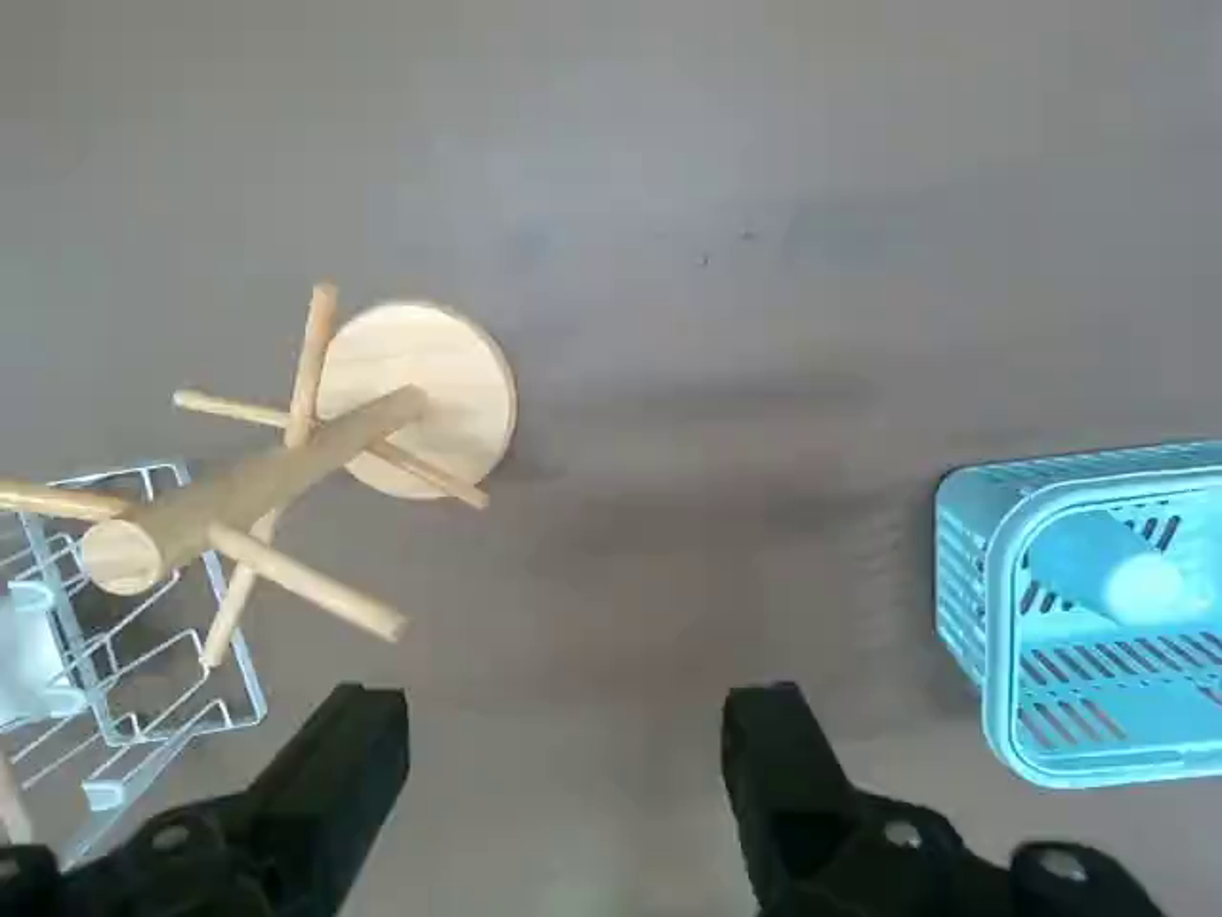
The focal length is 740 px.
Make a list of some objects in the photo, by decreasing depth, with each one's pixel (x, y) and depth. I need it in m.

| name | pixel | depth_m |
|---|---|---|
| white wire dish rack | [100, 692] | 0.600 |
| light blue plastic basket | [1081, 595] | 0.537 |
| light blue cup | [1093, 560] | 0.528 |
| wooden mug tree | [411, 400] | 0.522 |

